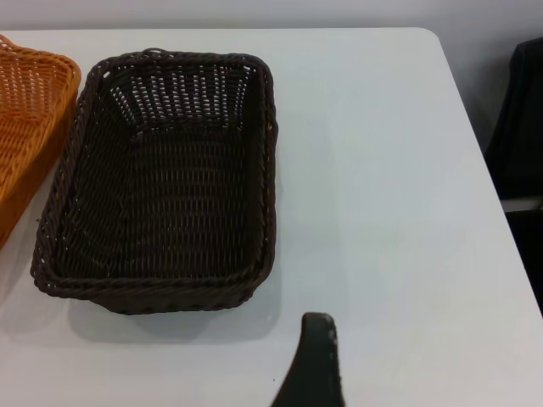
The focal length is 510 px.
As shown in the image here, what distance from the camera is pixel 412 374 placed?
470mm

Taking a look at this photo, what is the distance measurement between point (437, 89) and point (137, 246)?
1.408 ft

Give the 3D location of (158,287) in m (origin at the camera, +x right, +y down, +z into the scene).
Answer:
(-0.087, 0.065, 0.416)

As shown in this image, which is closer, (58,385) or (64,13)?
(58,385)

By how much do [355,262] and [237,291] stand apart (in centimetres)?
15.8

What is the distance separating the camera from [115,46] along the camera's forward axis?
704 millimetres

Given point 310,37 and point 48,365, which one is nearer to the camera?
point 48,365

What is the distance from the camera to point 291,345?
48.0cm

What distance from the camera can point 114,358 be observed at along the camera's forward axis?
46.7cm

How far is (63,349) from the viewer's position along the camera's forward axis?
470 mm

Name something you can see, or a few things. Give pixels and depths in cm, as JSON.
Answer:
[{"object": "black basket", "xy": [153, 287], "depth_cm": 41.7}]

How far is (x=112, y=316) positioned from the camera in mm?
488

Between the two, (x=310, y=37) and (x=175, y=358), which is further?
(x=310, y=37)

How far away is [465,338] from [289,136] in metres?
0.294

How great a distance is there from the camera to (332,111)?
0.647 m

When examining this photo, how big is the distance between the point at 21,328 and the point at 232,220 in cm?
22.5

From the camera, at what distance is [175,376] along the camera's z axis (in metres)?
0.461

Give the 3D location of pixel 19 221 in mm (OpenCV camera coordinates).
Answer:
(-259, 14, 544)
